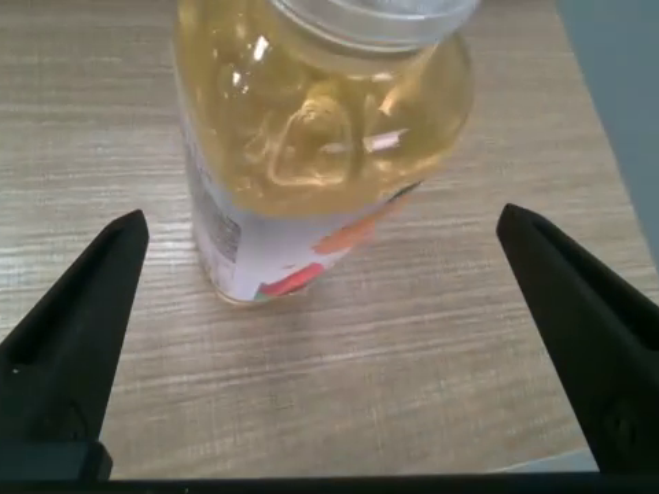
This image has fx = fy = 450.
depth margin the spot at pixel <48, 39> over the spot at pixel <639, 357> (cm): 14
the spot at pixel <560, 409> camera range (cm): 24
the spot at pixel <3, 121> depth from viewpoint (cm): 20
nearest pick (the spot at pixel <29, 299>, the spot at pixel <553, 290>): spot at pixel <553, 290>
the spot at pixel <3, 121> distance from the spot at pixel <553, 290> (cm): 24
